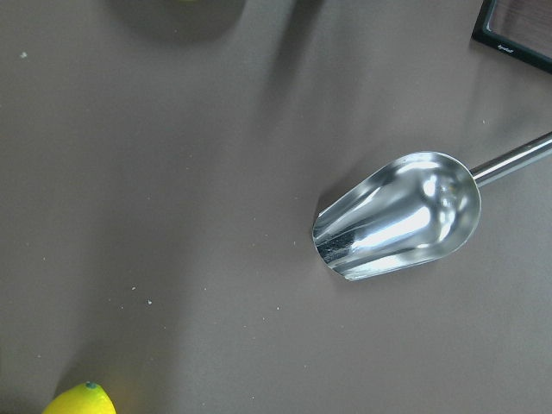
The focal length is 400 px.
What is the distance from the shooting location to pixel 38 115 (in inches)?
13.91

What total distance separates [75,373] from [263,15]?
1.218 ft

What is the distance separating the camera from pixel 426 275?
392mm

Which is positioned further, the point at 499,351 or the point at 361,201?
the point at 499,351

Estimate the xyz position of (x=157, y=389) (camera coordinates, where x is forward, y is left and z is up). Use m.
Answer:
(0.366, 0.110, -0.169)

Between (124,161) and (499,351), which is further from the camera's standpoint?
(499,351)

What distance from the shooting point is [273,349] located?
14.83 inches

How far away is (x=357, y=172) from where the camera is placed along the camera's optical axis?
15.13 inches

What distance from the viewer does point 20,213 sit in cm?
35.2

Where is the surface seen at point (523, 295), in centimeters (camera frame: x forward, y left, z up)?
(40.3, -25.0, -9.1)

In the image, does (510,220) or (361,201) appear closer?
(361,201)

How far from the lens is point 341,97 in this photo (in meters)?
0.382

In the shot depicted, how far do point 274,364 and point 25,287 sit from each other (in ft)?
0.772

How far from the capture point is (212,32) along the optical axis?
36.9cm

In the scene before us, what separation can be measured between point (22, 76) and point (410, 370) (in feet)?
1.483

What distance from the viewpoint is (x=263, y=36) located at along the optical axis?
374 mm

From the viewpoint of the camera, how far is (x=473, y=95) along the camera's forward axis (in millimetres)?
396

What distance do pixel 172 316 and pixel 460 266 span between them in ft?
0.926

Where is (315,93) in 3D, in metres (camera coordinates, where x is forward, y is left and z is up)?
(0.379, -0.036, 0.107)

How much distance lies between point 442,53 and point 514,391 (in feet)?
1.139

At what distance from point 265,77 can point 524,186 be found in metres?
0.282
